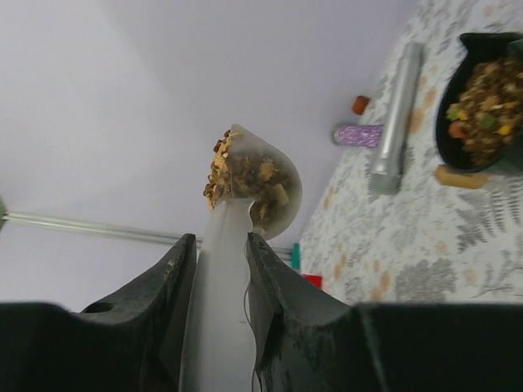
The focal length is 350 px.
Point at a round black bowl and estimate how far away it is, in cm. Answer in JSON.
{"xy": [488, 46], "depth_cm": 32.8}
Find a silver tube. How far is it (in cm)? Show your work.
Pixel: (386, 161)
Endpoints: (381, 193), (408, 43)
Apparent size = √((408 - 381)² + (193 - 43)²) = 152 px
Actual size ≈ 23.5 cm
Depth = focal length · actual size / apparent size = 350 · 23.5 / 152 = 54.1 cm
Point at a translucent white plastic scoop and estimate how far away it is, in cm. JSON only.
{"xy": [254, 193], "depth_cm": 18.6}
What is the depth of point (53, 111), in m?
0.820
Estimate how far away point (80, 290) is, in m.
1.021
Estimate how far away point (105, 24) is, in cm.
66.3
